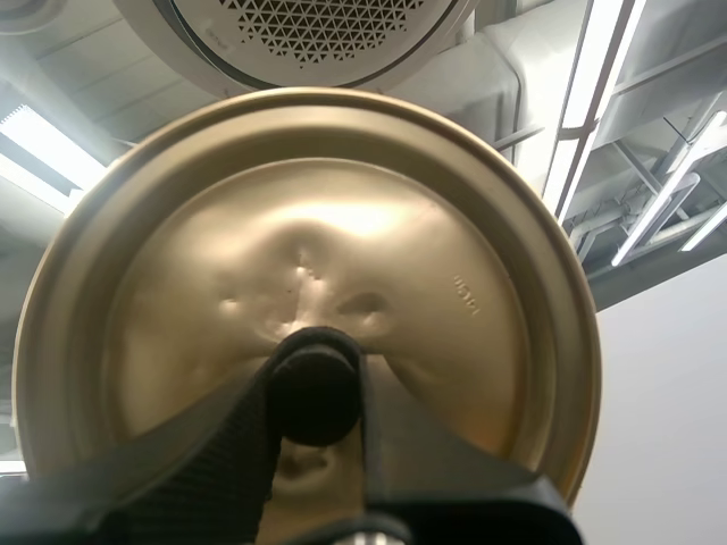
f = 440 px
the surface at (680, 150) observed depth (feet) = 12.3
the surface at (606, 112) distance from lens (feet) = 8.6
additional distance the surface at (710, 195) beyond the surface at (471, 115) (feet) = 8.1
